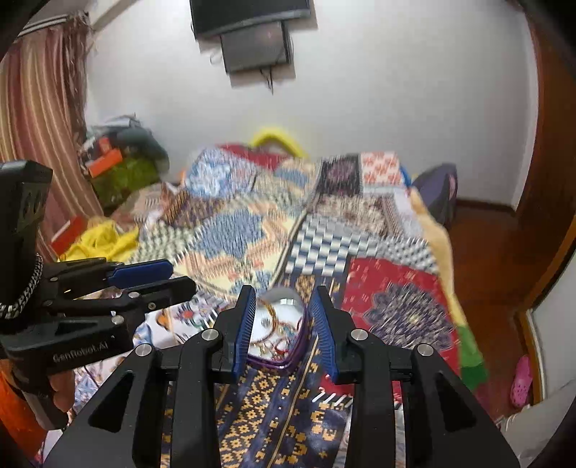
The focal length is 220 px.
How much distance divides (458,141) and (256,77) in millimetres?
1375

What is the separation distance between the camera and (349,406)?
5.86 inches

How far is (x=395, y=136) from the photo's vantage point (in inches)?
45.37

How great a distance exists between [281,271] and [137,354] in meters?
0.263

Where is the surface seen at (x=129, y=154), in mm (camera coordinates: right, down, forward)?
(-1121, -618, 1283)

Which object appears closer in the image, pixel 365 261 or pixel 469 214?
pixel 365 261

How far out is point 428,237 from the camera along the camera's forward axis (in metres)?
0.384

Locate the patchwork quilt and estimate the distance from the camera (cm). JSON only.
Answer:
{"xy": [281, 414], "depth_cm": 15.9}

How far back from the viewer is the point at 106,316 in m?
0.080

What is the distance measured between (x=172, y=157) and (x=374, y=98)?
1.514 metres

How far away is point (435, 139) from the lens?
107.5 centimetres

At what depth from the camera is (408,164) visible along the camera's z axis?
124.1cm

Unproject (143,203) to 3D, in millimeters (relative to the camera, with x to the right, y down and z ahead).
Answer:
(-725, -184, 1002)

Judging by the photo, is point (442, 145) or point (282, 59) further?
point (442, 145)

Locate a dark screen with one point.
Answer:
[256,43]

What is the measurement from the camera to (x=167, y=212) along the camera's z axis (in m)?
0.536

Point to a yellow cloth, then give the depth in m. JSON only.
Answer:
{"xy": [104, 241], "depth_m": 0.578}

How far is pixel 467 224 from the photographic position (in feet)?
3.823

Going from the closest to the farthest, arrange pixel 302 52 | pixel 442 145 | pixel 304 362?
pixel 304 362, pixel 302 52, pixel 442 145

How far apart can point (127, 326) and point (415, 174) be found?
161.8 cm
